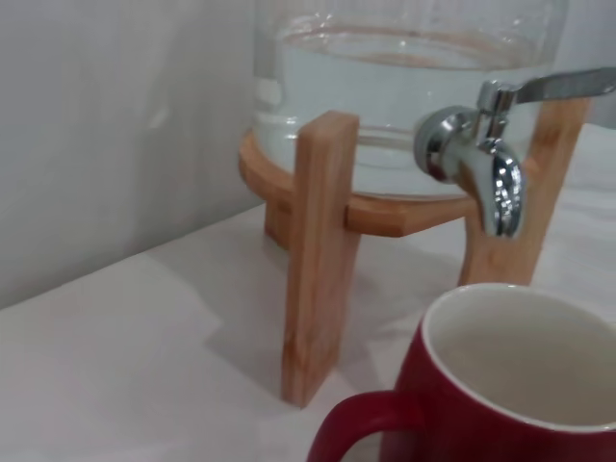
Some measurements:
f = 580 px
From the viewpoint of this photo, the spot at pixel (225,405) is 11.3 in away.
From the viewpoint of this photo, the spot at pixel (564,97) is 8.9 in away.
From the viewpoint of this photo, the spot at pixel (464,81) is 9.4 in away.
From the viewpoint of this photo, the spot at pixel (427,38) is 10.5 in away.
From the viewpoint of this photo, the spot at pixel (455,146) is 9.3 in away.
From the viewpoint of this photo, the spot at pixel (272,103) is 10.9 in away.
